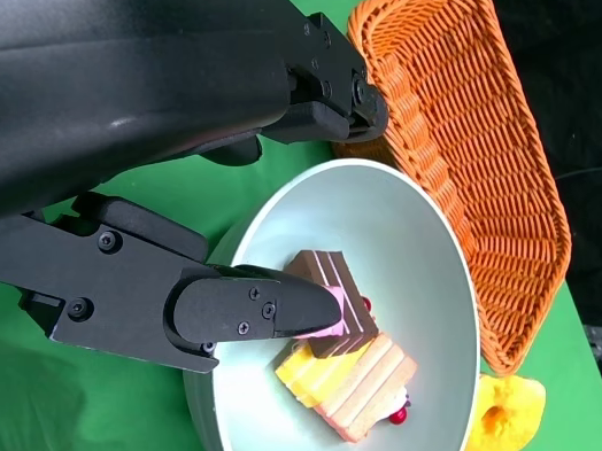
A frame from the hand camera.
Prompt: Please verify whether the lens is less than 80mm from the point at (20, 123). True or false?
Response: True

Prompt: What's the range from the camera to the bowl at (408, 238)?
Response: 310mm

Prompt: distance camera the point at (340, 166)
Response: 244mm

